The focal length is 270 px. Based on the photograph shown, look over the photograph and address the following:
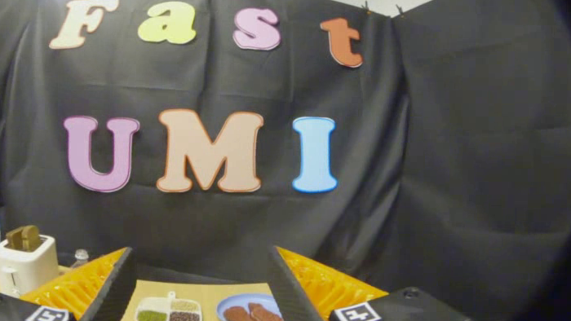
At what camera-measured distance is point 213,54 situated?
0.90 m

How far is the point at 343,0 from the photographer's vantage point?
148.5 centimetres

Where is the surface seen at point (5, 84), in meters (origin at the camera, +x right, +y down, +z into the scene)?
(-1.085, -0.353, 0.573)

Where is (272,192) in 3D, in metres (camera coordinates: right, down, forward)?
(-0.039, 0.123, 0.892)

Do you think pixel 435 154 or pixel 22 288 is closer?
pixel 22 288

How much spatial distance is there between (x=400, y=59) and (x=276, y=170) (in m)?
0.82

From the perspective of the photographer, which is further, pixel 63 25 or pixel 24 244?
pixel 63 25

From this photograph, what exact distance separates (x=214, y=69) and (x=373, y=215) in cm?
85.1

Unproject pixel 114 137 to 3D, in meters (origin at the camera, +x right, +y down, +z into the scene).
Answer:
(-0.576, -0.089, 0.773)

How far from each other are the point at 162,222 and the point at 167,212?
0.05 m

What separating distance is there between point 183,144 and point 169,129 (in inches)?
3.07

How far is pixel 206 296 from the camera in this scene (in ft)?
2.07

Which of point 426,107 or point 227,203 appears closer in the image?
point 227,203

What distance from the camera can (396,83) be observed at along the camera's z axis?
1.05 m

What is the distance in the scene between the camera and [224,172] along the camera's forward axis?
86.7 centimetres

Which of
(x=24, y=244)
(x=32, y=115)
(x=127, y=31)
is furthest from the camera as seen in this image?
(x=127, y=31)

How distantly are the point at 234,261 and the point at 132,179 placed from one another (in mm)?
475

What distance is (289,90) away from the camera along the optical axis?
0.96 meters

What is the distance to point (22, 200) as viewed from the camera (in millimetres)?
621

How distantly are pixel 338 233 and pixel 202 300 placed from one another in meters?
0.52

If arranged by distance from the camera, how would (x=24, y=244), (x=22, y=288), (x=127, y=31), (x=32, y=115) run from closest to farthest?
(x=22, y=288)
(x=24, y=244)
(x=32, y=115)
(x=127, y=31)

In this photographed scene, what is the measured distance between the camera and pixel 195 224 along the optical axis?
82.4 centimetres

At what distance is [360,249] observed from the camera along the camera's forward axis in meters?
0.91
